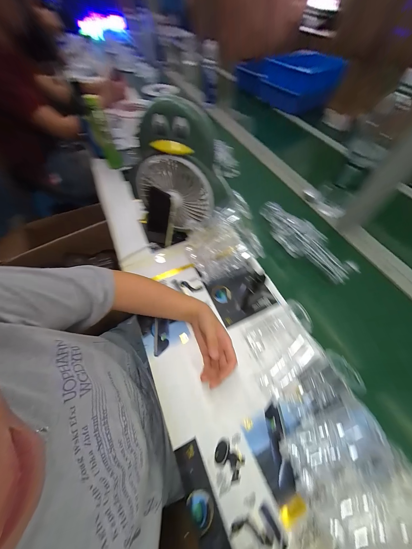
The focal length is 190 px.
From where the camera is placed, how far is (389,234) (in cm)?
123.0

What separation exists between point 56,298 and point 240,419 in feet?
1.189

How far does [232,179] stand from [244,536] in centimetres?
87.7

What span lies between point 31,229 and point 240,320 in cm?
163.9

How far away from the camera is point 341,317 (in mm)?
588

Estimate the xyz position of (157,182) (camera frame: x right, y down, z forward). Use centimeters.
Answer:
(-11.8, -22.3, 46.0)

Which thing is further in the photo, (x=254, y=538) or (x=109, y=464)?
(x=254, y=538)

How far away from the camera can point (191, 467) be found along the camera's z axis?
0.308 m

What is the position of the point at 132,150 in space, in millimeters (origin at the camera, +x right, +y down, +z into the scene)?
(-316, -535, 819)

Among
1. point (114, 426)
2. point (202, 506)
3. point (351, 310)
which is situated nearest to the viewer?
point (114, 426)

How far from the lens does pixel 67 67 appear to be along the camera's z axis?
3.898 ft

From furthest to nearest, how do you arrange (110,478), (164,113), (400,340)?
(400,340) → (164,113) → (110,478)

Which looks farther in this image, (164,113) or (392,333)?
(392,333)

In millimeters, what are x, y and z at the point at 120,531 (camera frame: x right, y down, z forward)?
(-88, 262, 193)

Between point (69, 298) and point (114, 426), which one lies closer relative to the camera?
point (114, 426)

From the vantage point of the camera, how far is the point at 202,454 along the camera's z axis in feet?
1.022

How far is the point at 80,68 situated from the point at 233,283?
1788 millimetres

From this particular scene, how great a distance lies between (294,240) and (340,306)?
274mm

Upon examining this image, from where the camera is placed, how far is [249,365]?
38.2 cm

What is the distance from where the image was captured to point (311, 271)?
2.018 feet

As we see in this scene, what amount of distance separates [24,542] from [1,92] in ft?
4.316

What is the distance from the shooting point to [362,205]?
0.563 m

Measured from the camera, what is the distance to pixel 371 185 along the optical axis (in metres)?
0.515
